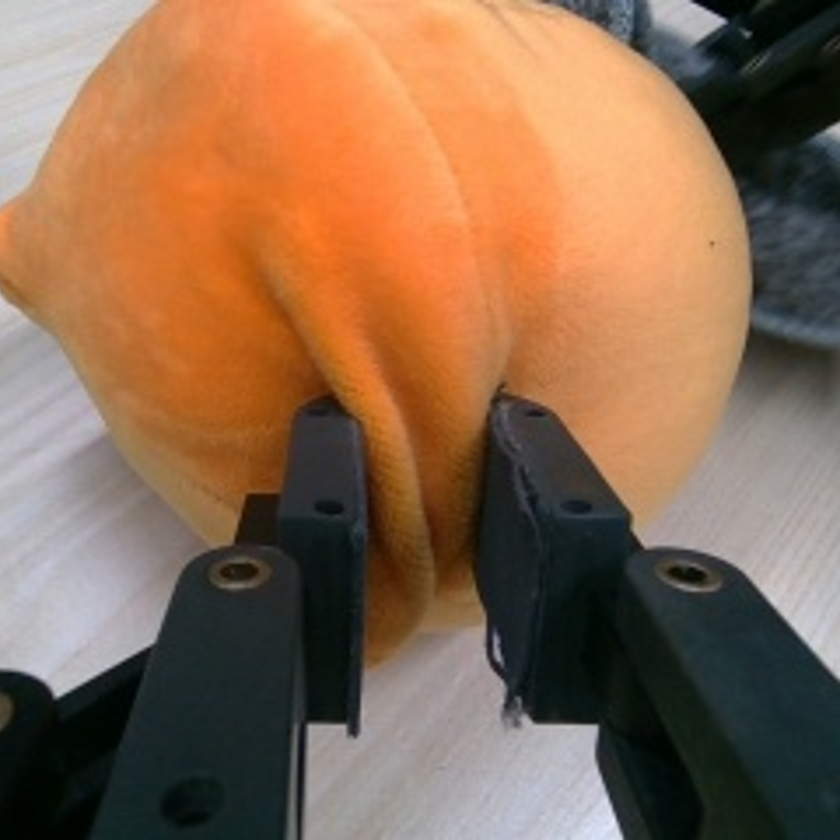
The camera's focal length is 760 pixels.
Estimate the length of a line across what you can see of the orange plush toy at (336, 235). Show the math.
Real size ≈ 10.7 cm
Endpoints: (104, 64), (676, 485)
Size in pixels = √((676 - 104)² + (485 - 64)²) = 710 px
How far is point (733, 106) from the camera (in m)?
0.171
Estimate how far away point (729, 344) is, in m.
0.112
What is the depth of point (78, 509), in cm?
17.6
